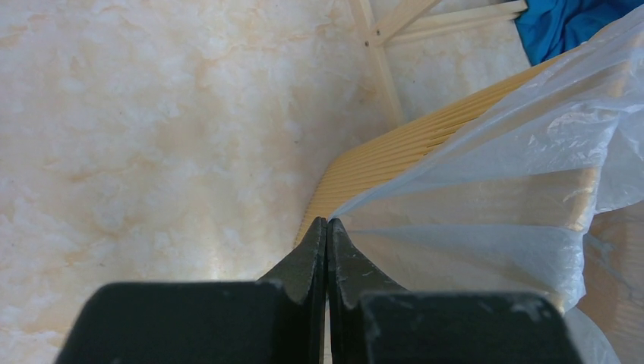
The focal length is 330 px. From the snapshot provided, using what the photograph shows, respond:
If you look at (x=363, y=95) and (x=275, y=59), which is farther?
(x=363, y=95)

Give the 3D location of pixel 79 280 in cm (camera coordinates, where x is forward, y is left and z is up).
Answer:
(29.4, 22.5, -9.0)

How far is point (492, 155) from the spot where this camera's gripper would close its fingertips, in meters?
0.084

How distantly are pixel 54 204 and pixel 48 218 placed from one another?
1.3cm

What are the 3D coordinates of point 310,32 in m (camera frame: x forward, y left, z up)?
(0.387, 0.020, 0.177)

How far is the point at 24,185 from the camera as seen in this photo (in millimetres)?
282

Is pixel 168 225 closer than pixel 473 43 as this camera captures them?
Yes

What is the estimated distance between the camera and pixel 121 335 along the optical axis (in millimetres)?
30

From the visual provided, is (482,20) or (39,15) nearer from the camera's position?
(39,15)

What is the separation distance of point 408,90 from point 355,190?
8.52 inches

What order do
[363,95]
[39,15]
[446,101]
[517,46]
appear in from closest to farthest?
1. [39,15]
2. [363,95]
3. [446,101]
4. [517,46]

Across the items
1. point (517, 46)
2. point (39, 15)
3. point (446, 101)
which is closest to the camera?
point (39, 15)

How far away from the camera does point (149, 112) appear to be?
32.0 centimetres

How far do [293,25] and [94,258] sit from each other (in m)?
0.318

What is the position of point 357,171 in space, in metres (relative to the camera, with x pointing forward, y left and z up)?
(0.307, -0.028, 0.010)

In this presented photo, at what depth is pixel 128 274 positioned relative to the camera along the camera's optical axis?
30.8cm

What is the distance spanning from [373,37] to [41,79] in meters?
0.336

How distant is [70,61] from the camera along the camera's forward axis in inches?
11.70

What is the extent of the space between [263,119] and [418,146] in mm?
190

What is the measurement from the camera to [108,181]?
1.000 ft

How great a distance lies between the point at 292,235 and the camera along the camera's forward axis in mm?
370

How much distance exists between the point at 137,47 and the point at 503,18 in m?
0.507

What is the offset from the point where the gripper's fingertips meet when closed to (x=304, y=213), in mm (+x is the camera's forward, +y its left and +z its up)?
(226, 27, -16)

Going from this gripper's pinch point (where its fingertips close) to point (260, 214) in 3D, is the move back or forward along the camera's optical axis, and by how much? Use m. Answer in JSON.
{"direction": "forward", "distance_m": 0.208}

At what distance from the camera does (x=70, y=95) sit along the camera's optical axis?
0.296 meters

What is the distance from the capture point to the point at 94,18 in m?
0.306

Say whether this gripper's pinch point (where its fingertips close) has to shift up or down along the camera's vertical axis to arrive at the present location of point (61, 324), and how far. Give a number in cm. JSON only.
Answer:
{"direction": "down", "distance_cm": 10.8}
